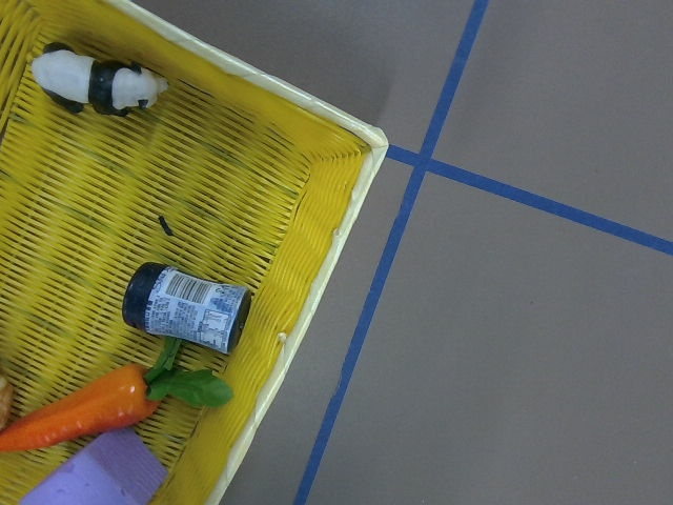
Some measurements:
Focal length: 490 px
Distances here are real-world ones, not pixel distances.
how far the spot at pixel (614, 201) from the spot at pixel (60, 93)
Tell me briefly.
Close to 413mm.

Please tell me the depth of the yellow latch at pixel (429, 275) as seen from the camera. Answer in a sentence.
I can't answer that: there isn't a yellow latch in the photo.

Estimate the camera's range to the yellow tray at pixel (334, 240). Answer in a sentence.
The yellow tray at pixel (334, 240) sits about 308mm away.

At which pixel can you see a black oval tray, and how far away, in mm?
I can't find the black oval tray in this picture.

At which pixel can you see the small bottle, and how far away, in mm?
(187, 307), 329mm

